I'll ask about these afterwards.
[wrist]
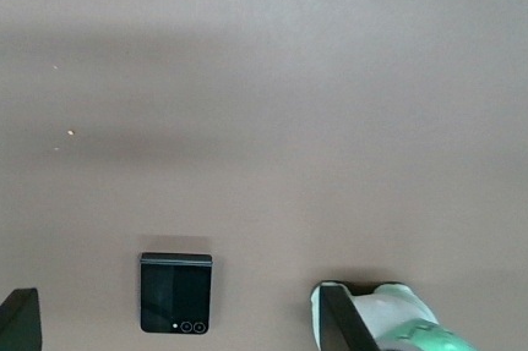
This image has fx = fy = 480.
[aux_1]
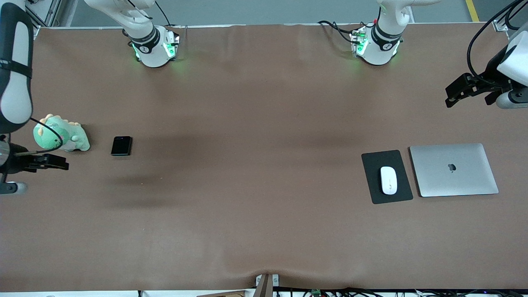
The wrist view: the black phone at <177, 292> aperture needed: 0.070 metres
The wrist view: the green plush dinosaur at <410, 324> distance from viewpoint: 0.365 metres
